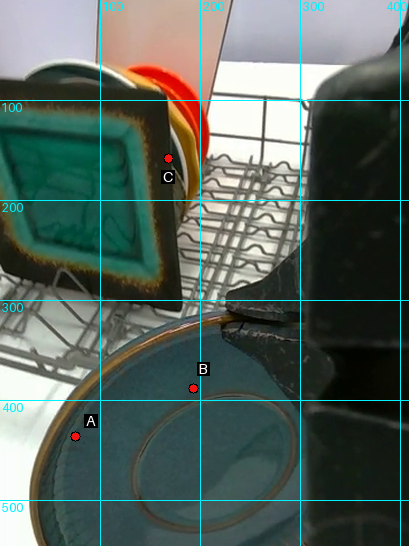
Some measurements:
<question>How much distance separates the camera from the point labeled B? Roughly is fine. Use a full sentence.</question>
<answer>The range from the camera to the point labeled B is 16cm.</answer>
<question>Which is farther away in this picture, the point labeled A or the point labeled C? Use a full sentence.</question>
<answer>Between the point labeled A and the point labeled C, the more distant from the lens is the point labeled C.</answer>
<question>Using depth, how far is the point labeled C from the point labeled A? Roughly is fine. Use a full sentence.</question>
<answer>As the crow flies, the point labeled C to the point labeled A is 22cm.</answer>
